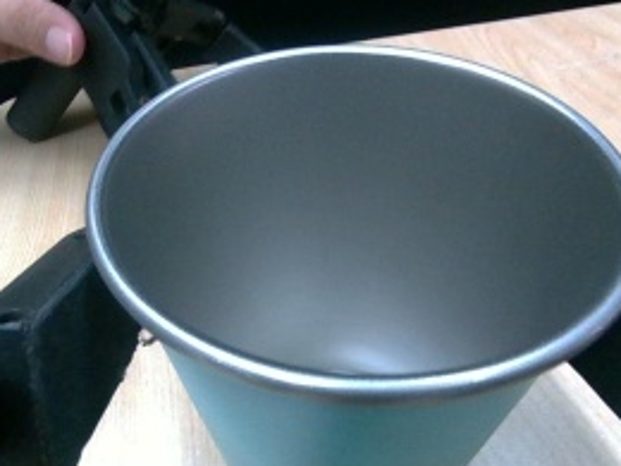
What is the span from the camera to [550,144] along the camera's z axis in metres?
0.09

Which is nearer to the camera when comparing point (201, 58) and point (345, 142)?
point (345, 142)

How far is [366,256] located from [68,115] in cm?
25.5

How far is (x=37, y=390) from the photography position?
2.48 inches

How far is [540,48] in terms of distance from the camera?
0.36 meters

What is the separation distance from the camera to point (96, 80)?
219 mm

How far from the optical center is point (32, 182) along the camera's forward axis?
26.4cm

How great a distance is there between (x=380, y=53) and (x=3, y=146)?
0.26m

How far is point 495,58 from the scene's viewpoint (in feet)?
1.17

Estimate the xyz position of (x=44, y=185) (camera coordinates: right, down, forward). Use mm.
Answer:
(-138, -25, 263)

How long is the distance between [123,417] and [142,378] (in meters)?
0.01

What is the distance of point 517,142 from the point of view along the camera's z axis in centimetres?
9.7

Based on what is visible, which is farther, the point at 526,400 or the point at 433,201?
the point at 526,400

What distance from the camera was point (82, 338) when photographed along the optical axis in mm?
72

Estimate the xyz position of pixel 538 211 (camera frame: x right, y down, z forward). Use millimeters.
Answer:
(41, -4, 94)

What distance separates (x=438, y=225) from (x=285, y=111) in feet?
0.14

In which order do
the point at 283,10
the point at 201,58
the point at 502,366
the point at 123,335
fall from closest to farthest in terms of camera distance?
the point at 502,366
the point at 123,335
the point at 201,58
the point at 283,10

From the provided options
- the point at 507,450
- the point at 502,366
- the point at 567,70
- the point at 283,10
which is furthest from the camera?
the point at 283,10

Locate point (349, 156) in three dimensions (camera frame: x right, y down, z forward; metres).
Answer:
(0.009, -0.018, 0.120)

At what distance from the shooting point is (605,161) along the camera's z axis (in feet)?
0.27

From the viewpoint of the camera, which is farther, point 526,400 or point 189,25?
point 189,25

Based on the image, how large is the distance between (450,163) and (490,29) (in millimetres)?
330
